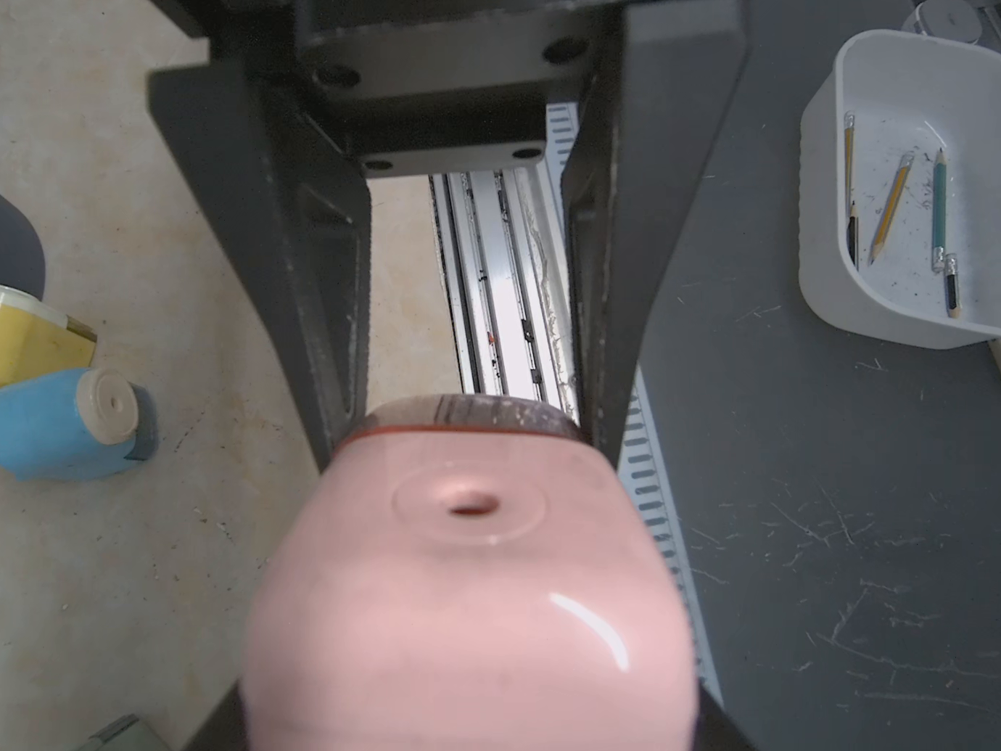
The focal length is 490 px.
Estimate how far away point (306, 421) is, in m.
0.100
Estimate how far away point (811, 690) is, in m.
0.329
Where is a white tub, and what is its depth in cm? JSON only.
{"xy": [929, 93], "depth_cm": 43.6}
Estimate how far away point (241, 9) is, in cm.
8.8
